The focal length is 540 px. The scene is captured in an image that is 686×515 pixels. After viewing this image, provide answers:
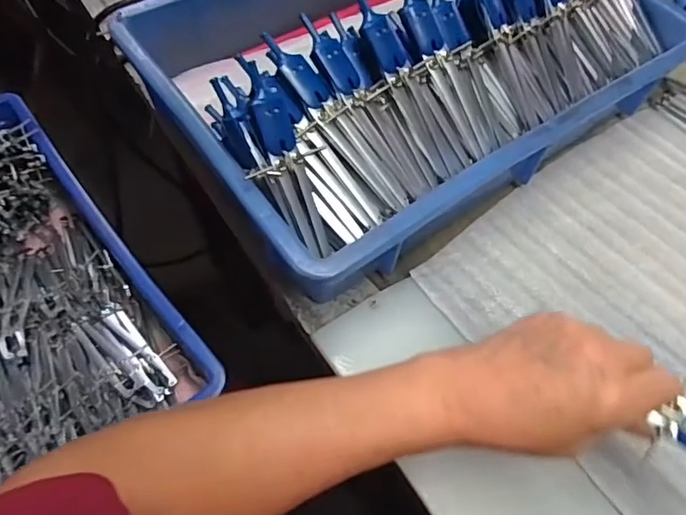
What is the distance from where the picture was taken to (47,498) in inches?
8.56

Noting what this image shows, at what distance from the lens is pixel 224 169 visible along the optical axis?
0.348 metres

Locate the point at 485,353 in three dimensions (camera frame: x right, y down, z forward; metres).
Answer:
(0.072, 0.048, 0.268)

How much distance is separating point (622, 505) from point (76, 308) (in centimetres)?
47.9

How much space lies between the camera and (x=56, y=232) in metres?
0.591

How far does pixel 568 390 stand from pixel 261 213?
0.199 meters

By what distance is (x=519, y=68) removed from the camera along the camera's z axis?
1.346 feet

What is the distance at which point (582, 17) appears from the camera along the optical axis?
0.453 m

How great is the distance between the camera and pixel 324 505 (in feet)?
1.317

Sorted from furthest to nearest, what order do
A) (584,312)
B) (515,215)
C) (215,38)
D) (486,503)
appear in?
(215,38)
(515,215)
(584,312)
(486,503)

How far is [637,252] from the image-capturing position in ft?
1.378

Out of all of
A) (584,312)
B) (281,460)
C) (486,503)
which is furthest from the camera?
(584,312)

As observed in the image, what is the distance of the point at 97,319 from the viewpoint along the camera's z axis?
0.523 m

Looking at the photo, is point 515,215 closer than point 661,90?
Yes

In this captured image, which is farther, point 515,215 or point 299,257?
point 515,215

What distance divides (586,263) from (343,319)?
19.9 centimetres

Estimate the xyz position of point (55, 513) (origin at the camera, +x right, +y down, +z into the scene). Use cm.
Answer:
(-10.8, 9.7, 21.2)

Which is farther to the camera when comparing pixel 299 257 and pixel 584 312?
pixel 584 312

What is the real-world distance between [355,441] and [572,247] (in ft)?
0.865

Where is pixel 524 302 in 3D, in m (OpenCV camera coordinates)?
(0.135, 0.033, 0.392)

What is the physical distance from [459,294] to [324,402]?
166mm

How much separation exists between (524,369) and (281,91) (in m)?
0.227

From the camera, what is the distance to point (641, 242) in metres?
0.425
